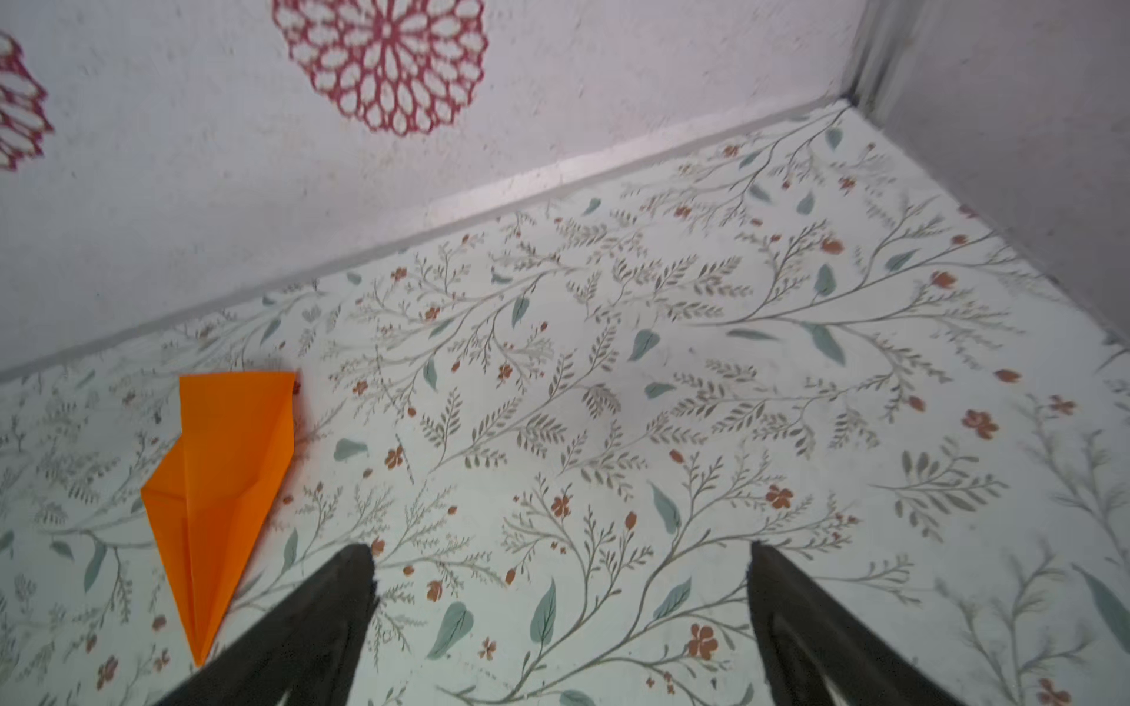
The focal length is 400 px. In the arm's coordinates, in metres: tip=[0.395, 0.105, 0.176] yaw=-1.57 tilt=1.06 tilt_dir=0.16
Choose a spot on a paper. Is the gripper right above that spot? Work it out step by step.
Paper: at (209, 491)
Spot straight below the gripper: (638, 593)
Error right in the picture ≈ -0.318 m
Error up in the picture ≈ 0.068 m
Picture right, in the arm's axes = (cos(yaw), sin(yaw)) = (cos(-1.57), sin(-1.57)) = (0.001, -1.000)
Picture up, in the arm's axes = (-sin(yaw), cos(yaw)) = (1.000, 0.001)
Move = error right * picture right + error up * picture up = -0.318 * (0.001, -1.000) + 0.068 * (1.000, 0.001) = (0.068, 0.318) m
Goal = tip + move = (0.395, 0.105) + (0.068, 0.318) = (0.463, 0.423) m
Length of the move = sqrt(0.068^2 + 0.318^2) = 0.325 m
Lined up (within 0.02 m)? 0.325 >= 0.02, so no
